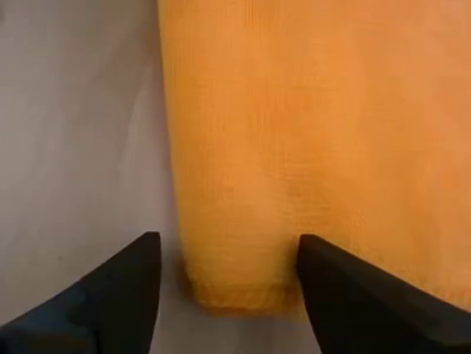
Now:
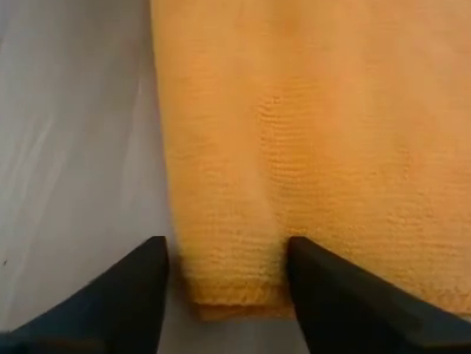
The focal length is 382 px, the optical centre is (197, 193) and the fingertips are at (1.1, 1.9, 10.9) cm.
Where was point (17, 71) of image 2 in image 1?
[19, 38]
